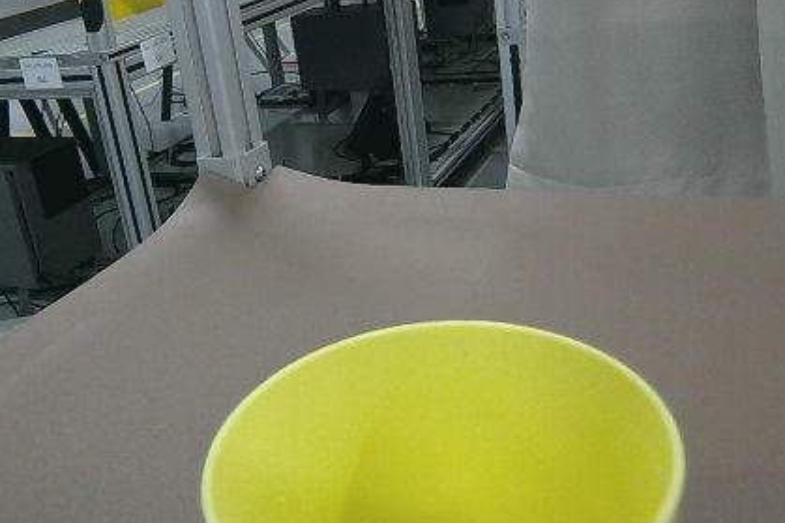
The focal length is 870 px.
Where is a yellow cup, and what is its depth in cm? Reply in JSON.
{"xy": [439, 469], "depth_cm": 18.8}
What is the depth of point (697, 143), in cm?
99.2
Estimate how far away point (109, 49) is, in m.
1.36
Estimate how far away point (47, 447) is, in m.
0.33
